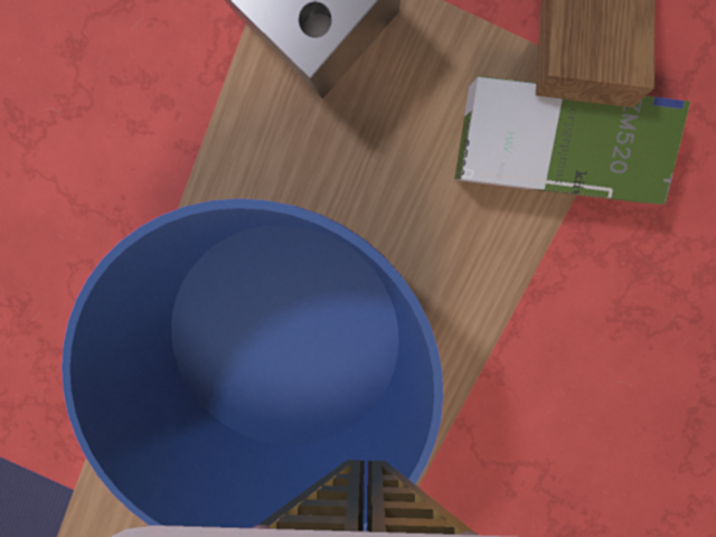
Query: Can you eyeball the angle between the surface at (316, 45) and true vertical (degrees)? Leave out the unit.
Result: 90
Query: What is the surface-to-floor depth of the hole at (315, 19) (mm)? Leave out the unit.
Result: 16
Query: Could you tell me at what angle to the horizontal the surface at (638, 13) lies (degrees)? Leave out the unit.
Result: 21
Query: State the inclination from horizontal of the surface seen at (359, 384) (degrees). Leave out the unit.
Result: 0
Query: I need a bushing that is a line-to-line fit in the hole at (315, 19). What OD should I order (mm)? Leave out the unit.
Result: 17
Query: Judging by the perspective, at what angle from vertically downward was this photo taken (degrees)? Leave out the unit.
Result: 11
